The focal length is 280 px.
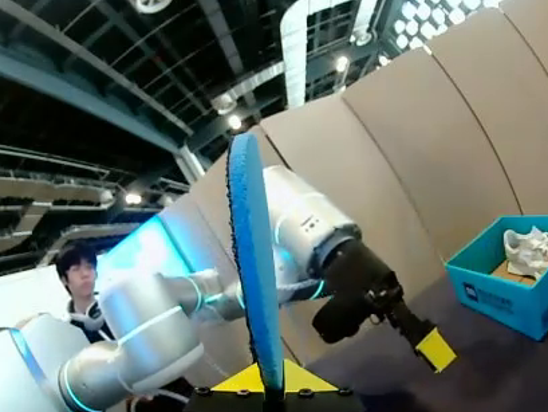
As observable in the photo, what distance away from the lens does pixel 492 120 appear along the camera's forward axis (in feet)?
4.954

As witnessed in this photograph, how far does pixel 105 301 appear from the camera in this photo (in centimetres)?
36.5

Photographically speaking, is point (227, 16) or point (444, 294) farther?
point (227, 16)

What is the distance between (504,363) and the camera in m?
0.371

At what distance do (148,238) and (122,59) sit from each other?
3.329m

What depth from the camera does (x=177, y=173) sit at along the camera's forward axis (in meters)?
6.596

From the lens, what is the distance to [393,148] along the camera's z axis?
1893mm

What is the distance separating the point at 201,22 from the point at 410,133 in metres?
3.766

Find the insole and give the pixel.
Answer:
(255, 277)

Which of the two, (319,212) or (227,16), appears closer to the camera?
(319,212)

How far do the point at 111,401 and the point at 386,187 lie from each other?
6.349 ft

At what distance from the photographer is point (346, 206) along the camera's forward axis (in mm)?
1760

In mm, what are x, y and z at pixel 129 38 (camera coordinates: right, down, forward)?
(-2045, -2550, 3191)

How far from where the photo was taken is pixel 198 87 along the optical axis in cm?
528.4

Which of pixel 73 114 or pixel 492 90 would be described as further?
pixel 73 114

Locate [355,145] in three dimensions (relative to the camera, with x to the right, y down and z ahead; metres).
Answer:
(0.562, -0.435, 1.890)

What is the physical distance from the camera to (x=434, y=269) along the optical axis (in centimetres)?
183.8

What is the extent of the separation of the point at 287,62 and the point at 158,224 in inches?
169.91
